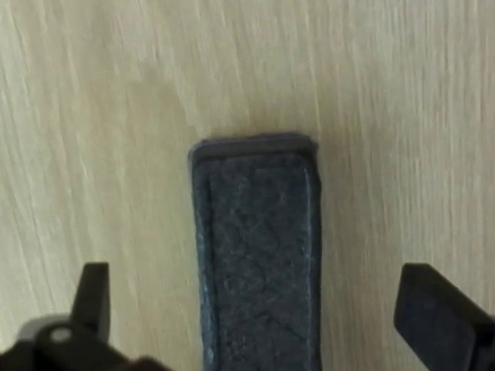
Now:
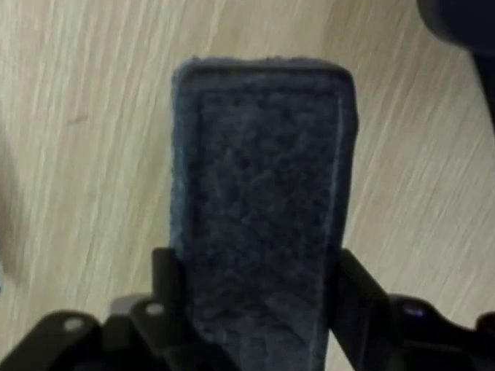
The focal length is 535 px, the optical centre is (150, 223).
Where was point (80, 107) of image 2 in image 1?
out of view
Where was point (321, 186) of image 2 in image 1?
moved
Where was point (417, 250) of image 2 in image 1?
out of view
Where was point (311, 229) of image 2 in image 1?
moved
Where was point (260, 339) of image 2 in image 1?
moved
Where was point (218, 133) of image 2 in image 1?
moved
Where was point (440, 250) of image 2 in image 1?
out of view
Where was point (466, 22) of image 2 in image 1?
out of view
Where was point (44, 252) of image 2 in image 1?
out of view
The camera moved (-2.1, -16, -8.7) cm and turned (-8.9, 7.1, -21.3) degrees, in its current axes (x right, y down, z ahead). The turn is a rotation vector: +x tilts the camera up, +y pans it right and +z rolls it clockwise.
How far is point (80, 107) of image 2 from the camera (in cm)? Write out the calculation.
Same point in image 1: out of view, so can't triangulate
Depth by eye ≈ 25.1 cm
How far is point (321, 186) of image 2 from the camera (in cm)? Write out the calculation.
Same point in image 1: it moved, so can't triangulate
Depth by eye ≈ 14.2 cm
